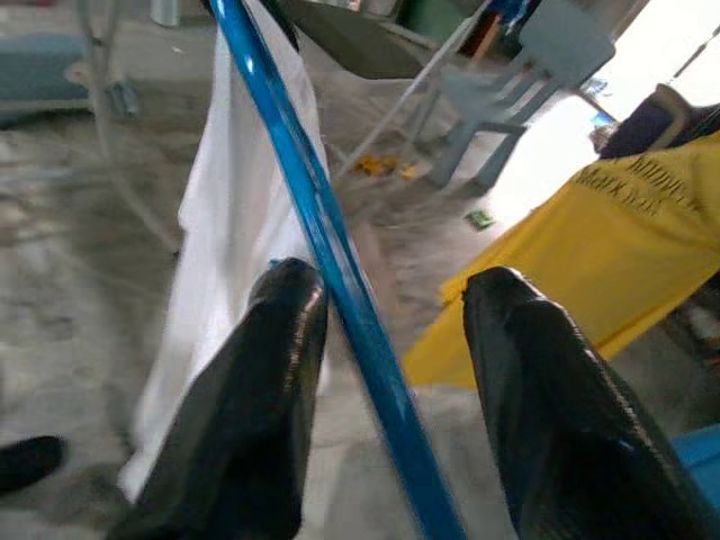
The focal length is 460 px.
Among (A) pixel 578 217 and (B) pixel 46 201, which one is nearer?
(A) pixel 578 217

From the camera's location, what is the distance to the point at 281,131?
0.105 m

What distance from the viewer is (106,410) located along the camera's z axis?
2.693ft

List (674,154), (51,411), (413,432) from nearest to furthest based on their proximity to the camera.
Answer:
1. (413,432)
2. (674,154)
3. (51,411)

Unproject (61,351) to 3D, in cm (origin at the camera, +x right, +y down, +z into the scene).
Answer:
(-54.8, 15.7, 84.6)

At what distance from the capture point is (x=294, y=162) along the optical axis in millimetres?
103

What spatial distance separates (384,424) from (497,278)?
0.037 m

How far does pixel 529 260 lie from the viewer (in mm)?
644

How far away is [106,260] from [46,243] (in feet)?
0.382

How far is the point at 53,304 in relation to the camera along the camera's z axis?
0.884 meters

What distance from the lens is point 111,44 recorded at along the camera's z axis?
888 millimetres

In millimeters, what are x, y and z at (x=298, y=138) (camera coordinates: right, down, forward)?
(-14, -29, 106)

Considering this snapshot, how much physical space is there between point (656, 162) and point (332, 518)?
2.478ft

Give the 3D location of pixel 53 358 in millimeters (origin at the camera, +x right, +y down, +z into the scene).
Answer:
(-556, 167, 836)

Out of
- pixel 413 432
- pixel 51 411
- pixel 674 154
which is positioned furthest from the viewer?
pixel 51 411

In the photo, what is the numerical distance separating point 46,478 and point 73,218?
0.532m

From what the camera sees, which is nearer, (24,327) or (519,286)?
(519,286)

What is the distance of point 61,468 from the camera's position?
0.756 metres

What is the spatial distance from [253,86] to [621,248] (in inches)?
25.59

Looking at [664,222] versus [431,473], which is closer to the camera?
[431,473]

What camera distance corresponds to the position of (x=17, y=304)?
86.2 cm

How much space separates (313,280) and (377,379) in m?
0.023

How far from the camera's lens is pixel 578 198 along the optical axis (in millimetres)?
575
